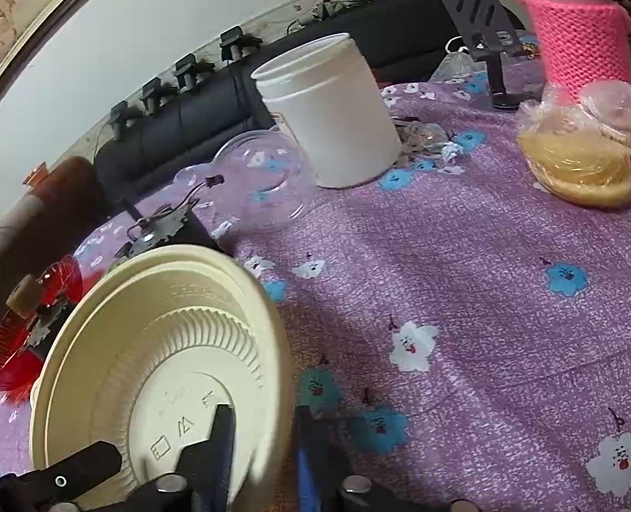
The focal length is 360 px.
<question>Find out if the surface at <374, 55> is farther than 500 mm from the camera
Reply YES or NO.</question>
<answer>YES</answer>
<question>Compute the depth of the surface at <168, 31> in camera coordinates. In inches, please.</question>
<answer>46.8 in</answer>
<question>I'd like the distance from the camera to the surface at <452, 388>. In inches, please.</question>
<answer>4.7 in</answer>
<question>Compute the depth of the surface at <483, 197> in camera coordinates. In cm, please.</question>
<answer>20.1 cm</answer>
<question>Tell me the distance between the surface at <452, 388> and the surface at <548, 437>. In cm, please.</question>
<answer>4.2 cm</answer>
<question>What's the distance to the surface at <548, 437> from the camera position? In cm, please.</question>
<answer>9.0 cm</answer>
